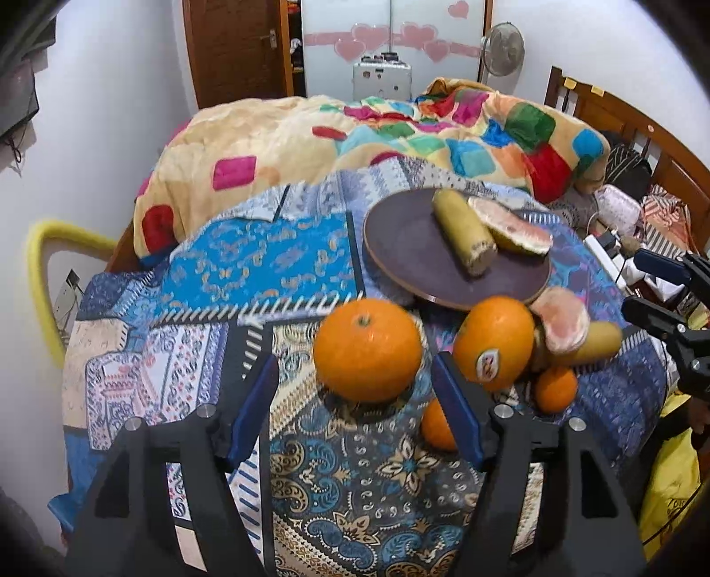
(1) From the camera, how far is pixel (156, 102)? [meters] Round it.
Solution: 1.24 meters
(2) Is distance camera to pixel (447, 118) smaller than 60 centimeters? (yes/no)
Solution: No
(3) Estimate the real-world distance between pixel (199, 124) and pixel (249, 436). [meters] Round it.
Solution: 0.74 meters
